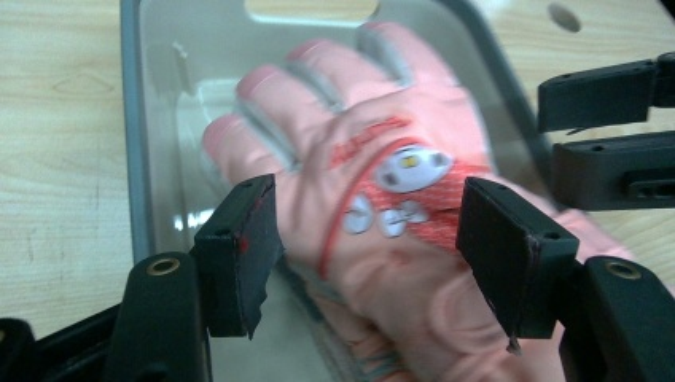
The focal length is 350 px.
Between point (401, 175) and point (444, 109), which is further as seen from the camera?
point (444, 109)

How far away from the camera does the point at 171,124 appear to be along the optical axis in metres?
0.207

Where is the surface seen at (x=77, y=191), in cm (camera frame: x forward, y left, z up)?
(18.2, 13.8, 0.0)

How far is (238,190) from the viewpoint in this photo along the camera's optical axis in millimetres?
88

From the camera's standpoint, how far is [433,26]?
0.767ft

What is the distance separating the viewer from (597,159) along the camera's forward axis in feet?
0.339

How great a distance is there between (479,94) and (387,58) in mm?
106

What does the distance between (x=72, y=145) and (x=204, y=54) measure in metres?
0.090

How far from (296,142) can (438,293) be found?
63 mm

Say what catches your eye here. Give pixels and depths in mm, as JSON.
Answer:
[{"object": "glove", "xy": [382, 144], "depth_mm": 103}]

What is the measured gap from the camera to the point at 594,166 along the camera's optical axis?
105 millimetres

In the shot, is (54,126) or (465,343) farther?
(54,126)

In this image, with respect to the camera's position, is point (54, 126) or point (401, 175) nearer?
point (401, 175)

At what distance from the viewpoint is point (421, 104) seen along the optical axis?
115 millimetres

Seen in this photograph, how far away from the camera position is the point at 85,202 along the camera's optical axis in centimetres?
18.1

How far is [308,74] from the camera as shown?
136 mm

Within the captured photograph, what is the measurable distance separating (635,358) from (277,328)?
164mm

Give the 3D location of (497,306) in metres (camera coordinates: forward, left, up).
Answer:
(0.075, -0.035, -0.025)
